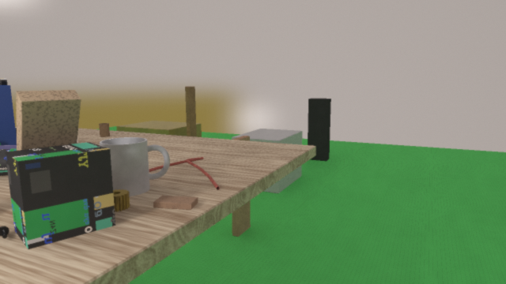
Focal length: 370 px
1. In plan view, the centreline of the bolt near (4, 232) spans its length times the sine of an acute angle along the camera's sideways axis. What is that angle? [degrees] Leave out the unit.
38
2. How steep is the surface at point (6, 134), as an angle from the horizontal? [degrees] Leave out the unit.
90
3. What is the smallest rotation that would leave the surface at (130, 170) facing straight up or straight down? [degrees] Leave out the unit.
90
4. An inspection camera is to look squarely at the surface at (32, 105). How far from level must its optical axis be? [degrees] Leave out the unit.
26
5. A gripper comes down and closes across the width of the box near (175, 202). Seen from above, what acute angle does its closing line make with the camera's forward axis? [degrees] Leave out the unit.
10
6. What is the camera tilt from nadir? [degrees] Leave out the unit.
80
